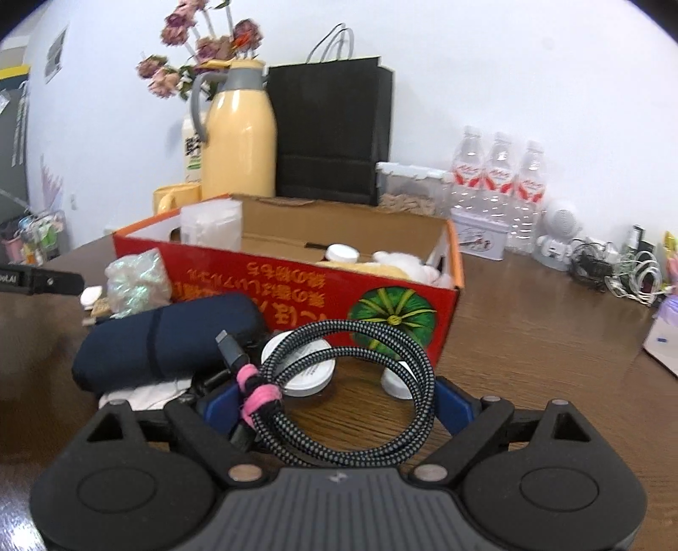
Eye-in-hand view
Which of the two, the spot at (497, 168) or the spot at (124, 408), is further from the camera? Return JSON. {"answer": "spot at (497, 168)"}
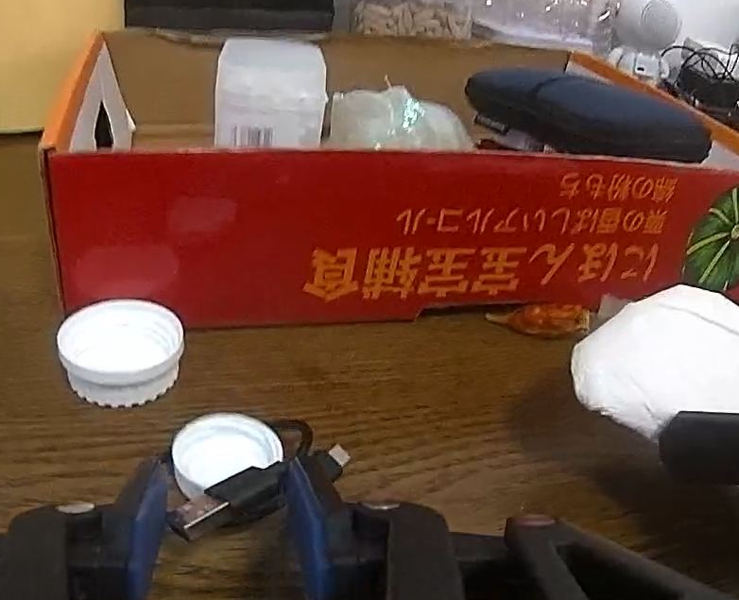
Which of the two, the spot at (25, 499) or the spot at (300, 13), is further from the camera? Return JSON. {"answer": "spot at (300, 13)"}
